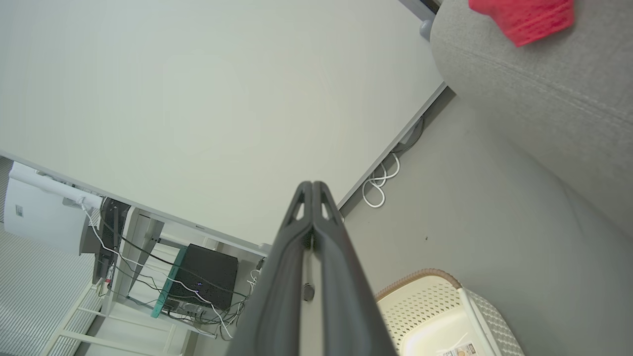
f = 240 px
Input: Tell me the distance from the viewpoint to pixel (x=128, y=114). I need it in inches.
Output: Maybe 26.5 inches.
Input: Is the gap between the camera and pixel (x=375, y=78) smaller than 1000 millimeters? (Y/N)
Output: Y
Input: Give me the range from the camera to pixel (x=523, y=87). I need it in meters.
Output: Approximately 0.206 meters.
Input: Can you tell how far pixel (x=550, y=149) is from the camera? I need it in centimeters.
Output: Roughly 21.1 centimeters from the viewpoint.
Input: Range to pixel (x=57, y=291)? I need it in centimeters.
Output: Pixel (x=57, y=291) sits about 211.5 centimeters away.
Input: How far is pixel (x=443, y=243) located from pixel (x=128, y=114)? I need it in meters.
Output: Approximately 0.909 meters.
